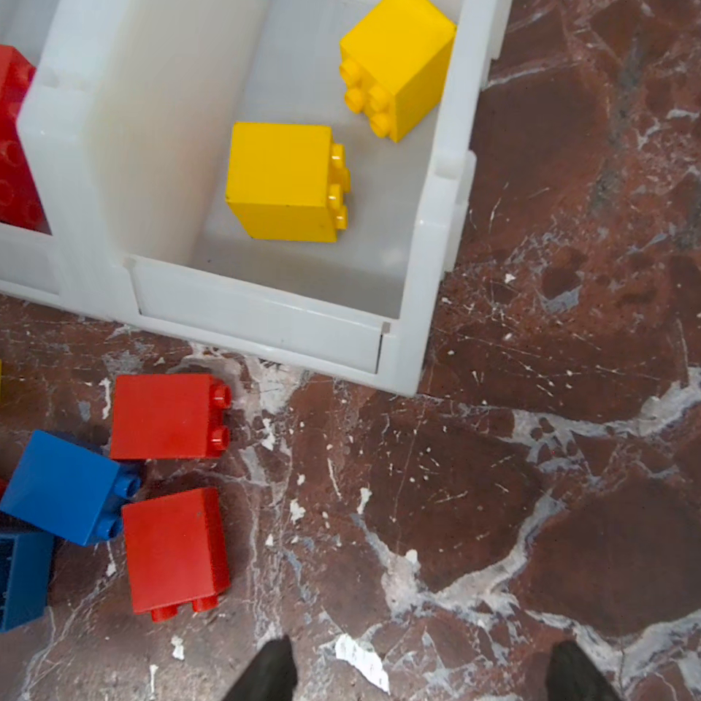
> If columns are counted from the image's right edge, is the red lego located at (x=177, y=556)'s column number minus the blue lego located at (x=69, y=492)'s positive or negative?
Negative.
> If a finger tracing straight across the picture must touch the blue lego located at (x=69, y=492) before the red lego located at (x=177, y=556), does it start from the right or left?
Left.
